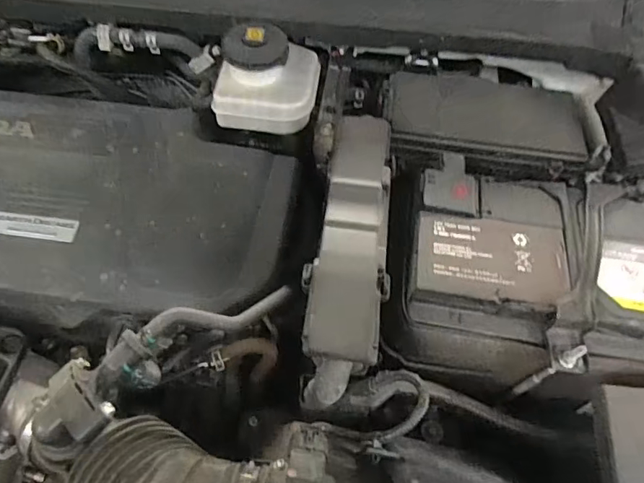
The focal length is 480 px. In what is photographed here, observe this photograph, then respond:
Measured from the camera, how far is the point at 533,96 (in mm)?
595

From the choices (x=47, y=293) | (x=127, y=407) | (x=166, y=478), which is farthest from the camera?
(x=127, y=407)

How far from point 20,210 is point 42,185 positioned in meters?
0.035

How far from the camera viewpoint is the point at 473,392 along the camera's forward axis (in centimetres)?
50.2

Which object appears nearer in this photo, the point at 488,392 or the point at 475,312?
the point at 475,312

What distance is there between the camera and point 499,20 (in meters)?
0.592

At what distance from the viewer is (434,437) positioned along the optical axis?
0.486m

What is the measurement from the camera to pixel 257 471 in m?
0.334

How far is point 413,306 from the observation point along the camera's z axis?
42.7cm

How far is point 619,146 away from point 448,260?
24.8 centimetres

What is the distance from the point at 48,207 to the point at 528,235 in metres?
0.471

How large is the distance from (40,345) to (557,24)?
2.250 feet

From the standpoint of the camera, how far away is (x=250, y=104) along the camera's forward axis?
0.525 meters

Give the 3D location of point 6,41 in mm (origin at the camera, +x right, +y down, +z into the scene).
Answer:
(-417, -264, 599)

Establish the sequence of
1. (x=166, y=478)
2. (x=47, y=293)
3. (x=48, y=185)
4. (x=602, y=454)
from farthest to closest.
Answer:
(x=48, y=185) → (x=47, y=293) → (x=602, y=454) → (x=166, y=478)

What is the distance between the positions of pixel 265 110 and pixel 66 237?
0.247m

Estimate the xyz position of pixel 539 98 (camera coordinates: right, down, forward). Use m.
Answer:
(0.255, -0.170, 0.594)

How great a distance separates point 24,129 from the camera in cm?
52.5

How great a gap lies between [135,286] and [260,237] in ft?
0.423

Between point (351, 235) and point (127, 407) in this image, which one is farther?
point (127, 407)

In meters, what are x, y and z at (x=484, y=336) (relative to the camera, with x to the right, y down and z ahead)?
(0.135, 0.080, 0.421)

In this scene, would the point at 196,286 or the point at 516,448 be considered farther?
the point at 516,448

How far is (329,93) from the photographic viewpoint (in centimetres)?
62.2
